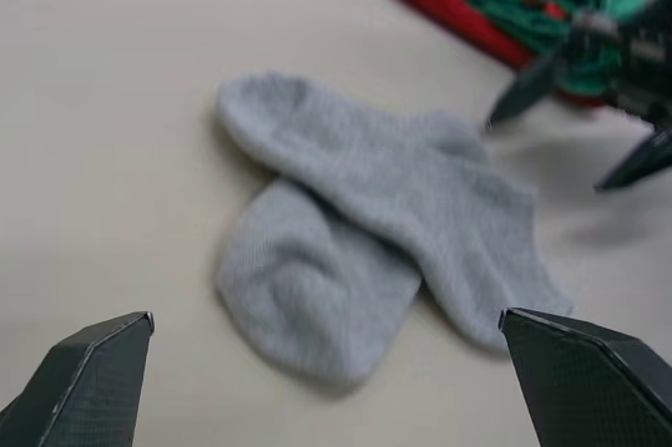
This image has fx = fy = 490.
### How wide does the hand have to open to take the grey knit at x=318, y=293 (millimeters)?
69

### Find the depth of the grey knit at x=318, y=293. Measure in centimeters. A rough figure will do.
18

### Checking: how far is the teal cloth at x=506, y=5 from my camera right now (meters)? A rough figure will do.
0.37

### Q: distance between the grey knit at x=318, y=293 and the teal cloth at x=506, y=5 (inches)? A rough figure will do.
13

